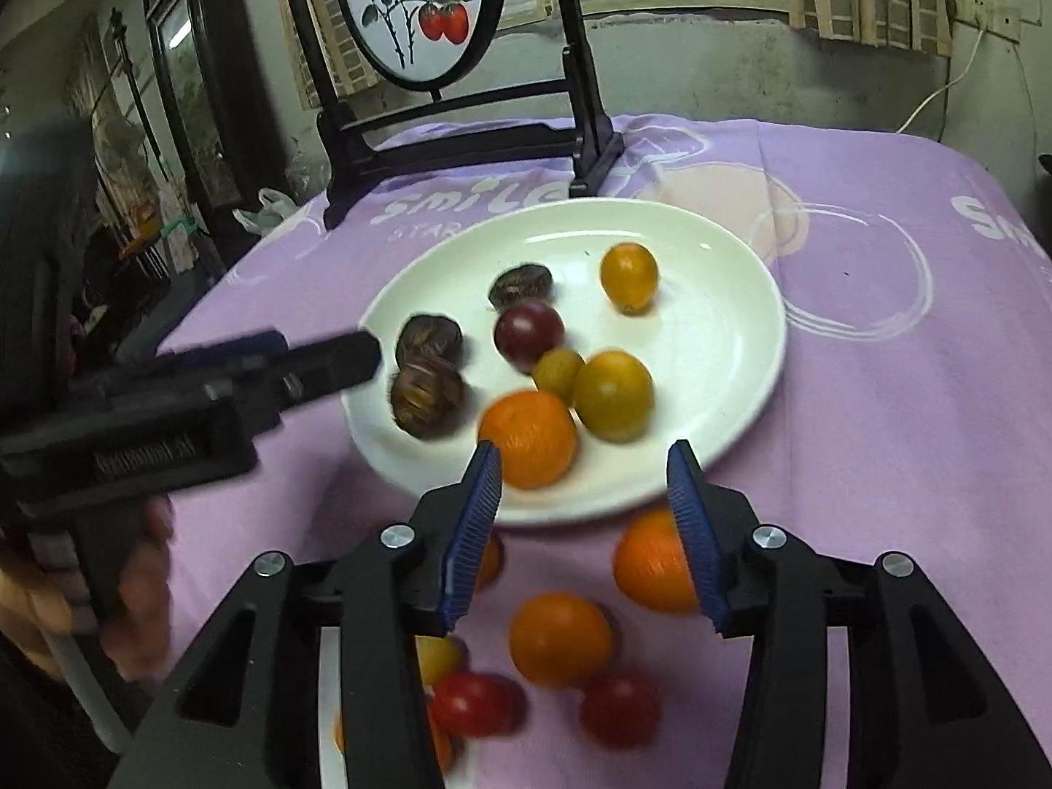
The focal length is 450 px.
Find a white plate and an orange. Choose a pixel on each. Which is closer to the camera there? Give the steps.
White plate: at (711, 343), depth ~ 24.2 cm
Orange: at (528, 425), depth ~ 18.2 cm
Comparison: 18.2 < 24.2
Closer to the camera: orange
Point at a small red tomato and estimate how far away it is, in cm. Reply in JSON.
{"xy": [621, 701], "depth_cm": 11.1}
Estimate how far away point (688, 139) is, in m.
0.451
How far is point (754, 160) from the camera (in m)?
0.382
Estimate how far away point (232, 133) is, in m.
1.040
